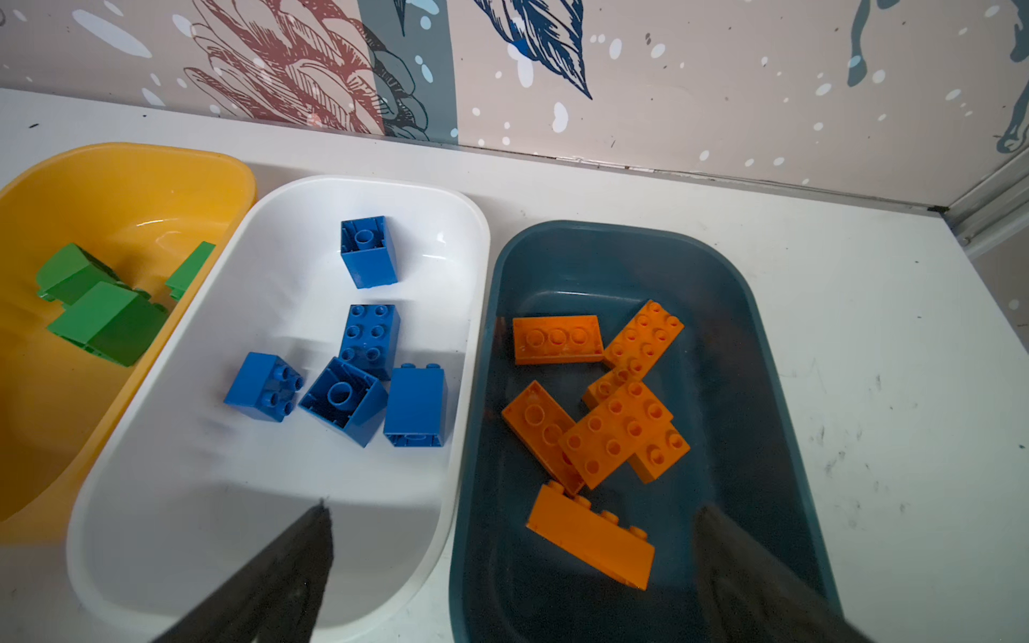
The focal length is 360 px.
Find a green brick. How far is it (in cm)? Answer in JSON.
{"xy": [112, 322], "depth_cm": 23.1}
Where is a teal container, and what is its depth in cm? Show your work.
Location: (527, 595)
Edge pixels: (467, 432), (793, 432)
Apparent size = 793 - 467 = 326 px
True size: about 16.6 cm
Depth = focal length * true size / apparent size = 360 * 16.6 / 326 = 18.3 cm
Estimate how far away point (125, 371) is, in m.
0.248
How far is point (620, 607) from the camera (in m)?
0.198
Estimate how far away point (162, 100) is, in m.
0.429
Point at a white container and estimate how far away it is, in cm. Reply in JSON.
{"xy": [201, 480], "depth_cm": 20.9}
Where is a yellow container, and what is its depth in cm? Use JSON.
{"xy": [134, 202], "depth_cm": 29.4}
